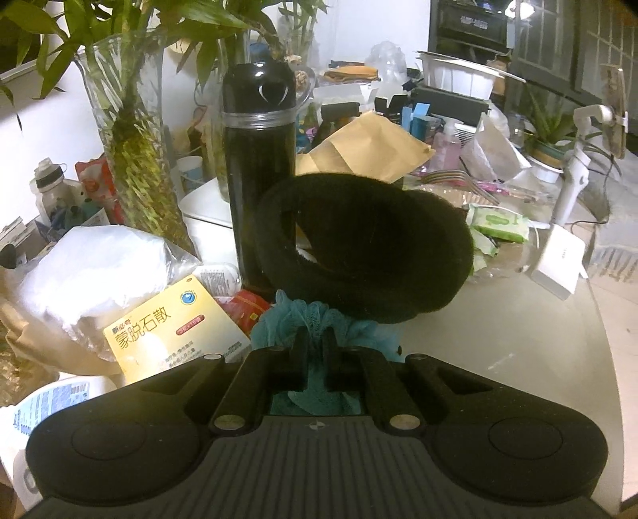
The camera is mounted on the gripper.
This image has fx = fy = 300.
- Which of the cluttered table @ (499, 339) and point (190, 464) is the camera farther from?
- The cluttered table @ (499, 339).
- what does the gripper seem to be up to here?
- it seems to be picking up or placing a blue mesh bath puff on a messy table.
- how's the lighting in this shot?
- fairly bright indoor light
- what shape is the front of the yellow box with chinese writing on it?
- rectangular
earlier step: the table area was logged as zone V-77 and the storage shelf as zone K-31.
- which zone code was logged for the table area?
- the table area was logged as zone V-77.
